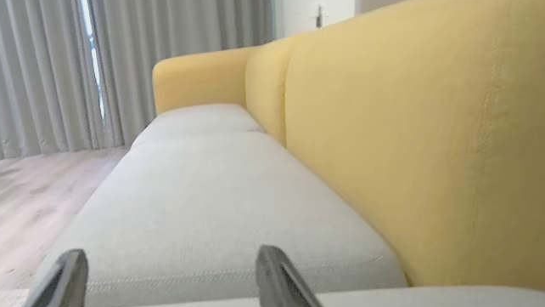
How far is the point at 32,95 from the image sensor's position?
342.8 centimetres

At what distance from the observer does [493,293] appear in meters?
0.471

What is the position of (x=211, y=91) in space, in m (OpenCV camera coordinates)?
(-0.394, -0.399, 2.799)

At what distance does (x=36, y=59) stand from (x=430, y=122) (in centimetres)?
361.7

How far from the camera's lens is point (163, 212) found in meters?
0.712

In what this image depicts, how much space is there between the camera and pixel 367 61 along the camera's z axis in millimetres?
843

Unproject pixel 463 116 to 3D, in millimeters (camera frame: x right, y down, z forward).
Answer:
(217, -38, 570)

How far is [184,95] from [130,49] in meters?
1.043

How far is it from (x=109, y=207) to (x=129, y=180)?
20.2 centimetres

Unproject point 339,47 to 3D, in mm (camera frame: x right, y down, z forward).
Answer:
(138, -228, 1040)

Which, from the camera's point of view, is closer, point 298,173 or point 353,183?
point 353,183

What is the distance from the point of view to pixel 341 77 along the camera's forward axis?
0.978 meters

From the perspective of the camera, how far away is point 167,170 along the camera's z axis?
1.026 meters

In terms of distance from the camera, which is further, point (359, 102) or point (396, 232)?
point (359, 102)

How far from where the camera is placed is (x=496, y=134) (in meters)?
0.546

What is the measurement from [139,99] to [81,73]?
54.6 cm

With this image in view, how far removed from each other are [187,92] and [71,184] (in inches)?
37.98

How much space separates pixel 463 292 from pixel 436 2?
42.1 cm

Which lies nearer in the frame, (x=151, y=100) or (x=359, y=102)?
(x=359, y=102)

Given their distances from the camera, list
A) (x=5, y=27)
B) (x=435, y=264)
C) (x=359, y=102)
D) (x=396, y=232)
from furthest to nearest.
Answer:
(x=5, y=27), (x=359, y=102), (x=396, y=232), (x=435, y=264)

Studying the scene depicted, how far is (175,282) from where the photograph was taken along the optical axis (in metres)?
0.554

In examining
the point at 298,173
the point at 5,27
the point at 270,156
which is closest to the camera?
the point at 298,173

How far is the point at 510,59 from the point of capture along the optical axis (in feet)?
1.766
